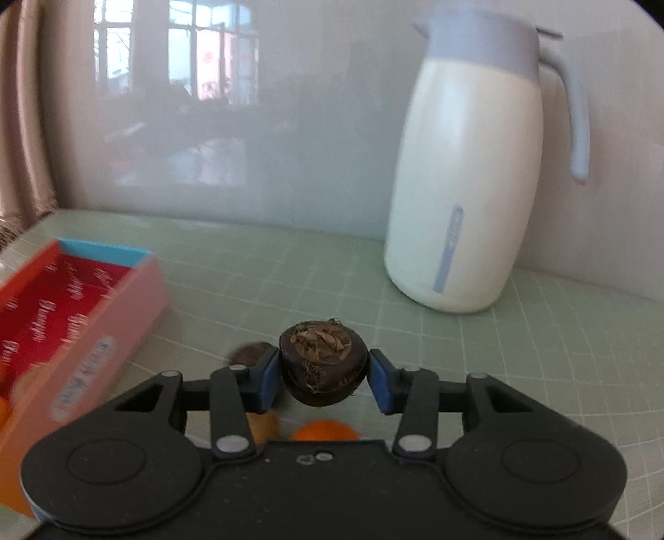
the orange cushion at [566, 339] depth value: Not in view.
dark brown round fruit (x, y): [325, 366]
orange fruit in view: YES.
